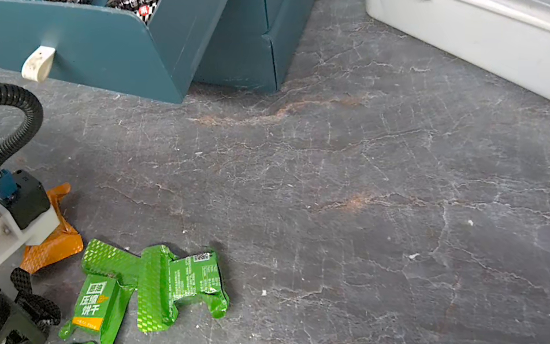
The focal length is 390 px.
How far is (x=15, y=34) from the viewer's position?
0.221 meters

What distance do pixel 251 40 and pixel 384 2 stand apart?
0.472 feet

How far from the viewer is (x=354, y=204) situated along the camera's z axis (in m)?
0.351

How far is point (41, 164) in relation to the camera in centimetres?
40.7

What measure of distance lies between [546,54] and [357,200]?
0.541 feet

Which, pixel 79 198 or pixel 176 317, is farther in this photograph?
pixel 79 198

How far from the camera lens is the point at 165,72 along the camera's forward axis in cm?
21.2

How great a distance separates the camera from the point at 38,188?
26.7 cm

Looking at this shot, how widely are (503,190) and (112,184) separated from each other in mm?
339

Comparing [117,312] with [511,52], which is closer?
[117,312]

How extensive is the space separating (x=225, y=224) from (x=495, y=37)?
25.9cm

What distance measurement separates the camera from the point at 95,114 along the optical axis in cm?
43.6

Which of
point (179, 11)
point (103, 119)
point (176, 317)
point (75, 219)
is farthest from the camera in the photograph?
point (103, 119)

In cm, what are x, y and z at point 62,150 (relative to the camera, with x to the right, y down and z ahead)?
(-25.2, -2.5, 41.5)

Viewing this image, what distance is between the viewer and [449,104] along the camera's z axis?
0.389 metres

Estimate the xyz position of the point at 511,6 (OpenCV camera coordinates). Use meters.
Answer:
(0.165, -0.113, 0.340)

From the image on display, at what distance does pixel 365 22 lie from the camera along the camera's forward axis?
0.449 meters

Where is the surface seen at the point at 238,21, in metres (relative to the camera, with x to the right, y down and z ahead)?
(-0.035, -0.121, 0.337)

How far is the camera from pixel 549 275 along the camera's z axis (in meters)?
0.314

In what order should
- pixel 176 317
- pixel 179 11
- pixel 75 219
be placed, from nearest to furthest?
1. pixel 179 11
2. pixel 176 317
3. pixel 75 219

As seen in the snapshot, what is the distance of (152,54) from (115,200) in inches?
8.55

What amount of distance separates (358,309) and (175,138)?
0.229 meters
